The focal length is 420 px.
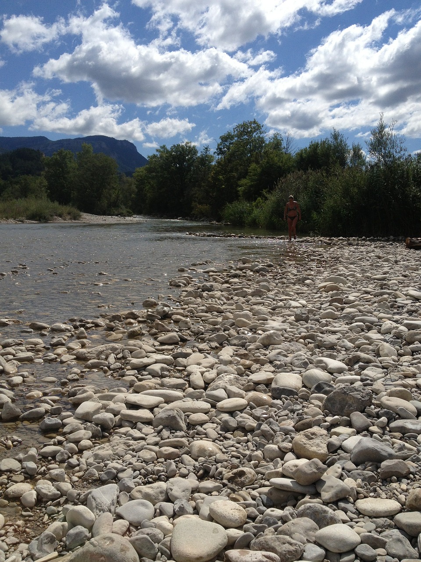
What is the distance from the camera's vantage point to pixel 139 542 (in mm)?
1657

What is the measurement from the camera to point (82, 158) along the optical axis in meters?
72.6

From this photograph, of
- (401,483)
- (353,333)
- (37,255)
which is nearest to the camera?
(401,483)

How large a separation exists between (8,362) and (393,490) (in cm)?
326

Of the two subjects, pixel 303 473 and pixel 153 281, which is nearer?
pixel 303 473

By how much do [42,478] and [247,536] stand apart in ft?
3.80

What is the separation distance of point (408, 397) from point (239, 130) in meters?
55.8

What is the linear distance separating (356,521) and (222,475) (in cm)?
68

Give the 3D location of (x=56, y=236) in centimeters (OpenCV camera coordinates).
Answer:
(-775, -222, 2089)

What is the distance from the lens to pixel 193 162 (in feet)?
220

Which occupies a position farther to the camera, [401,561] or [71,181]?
[71,181]

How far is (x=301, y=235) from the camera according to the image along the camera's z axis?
21.0 m

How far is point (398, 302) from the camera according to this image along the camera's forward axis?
5.37 metres

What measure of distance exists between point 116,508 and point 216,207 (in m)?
47.7

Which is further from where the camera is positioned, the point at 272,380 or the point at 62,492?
the point at 272,380

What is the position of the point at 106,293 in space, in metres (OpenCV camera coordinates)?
(-1.76, 0.22, 7.02)

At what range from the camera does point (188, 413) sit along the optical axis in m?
2.82

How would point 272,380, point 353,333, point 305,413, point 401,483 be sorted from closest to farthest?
point 401,483 → point 305,413 → point 272,380 → point 353,333

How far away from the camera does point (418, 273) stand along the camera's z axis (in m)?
7.80

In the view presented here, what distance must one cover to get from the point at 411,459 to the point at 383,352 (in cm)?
163

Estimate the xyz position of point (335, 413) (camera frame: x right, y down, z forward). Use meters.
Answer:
(0.80, 0.85, 2.66)

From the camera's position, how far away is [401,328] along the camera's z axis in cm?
411

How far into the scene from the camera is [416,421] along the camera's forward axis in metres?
2.40
